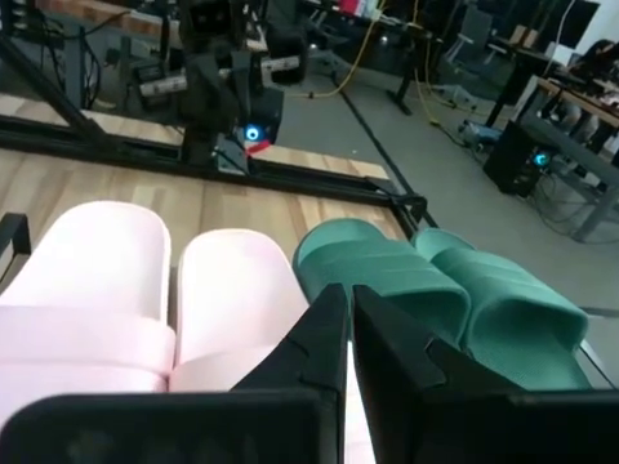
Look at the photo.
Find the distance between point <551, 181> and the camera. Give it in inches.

134.5

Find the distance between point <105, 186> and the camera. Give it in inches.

24.2

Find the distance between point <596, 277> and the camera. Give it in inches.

104.5

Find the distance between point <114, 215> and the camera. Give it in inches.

11.2

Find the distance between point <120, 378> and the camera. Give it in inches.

6.7

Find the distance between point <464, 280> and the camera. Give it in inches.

11.9

